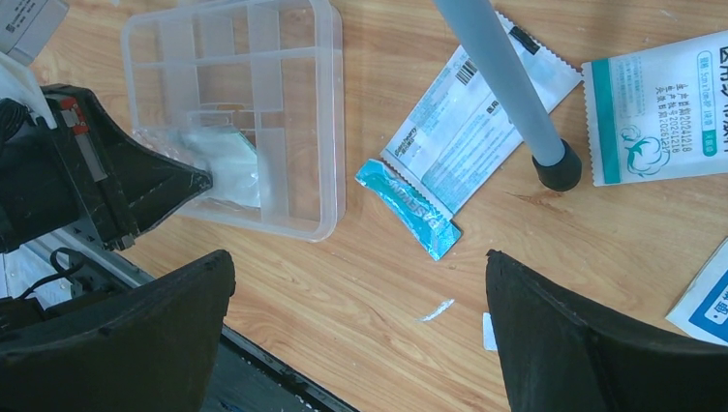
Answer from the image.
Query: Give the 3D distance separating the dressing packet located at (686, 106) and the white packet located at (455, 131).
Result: The dressing packet located at (686, 106) and the white packet located at (455, 131) are 10 centimeters apart.
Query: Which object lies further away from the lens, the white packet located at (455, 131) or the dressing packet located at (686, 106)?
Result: Of the white packet located at (455, 131) and the dressing packet located at (686, 106), the more remote from the camera is the white packet.
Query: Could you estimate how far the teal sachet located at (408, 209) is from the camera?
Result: Along the camera's viewing axis, the teal sachet located at (408, 209) is 26 centimeters out.
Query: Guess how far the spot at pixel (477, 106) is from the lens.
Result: Seen from the camera, the spot at pixel (477, 106) lies at a depth of 22 centimeters.
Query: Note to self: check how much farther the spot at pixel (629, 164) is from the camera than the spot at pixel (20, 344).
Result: Behind the spot at pixel (20, 344), at a greater camera distance, sits the spot at pixel (629, 164), by 12 centimeters.
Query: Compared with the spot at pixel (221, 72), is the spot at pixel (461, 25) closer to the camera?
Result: yes
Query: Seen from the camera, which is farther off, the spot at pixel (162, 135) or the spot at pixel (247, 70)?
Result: Between the spot at pixel (162, 135) and the spot at pixel (247, 70), the one lying at greater depth is the spot at pixel (162, 135).
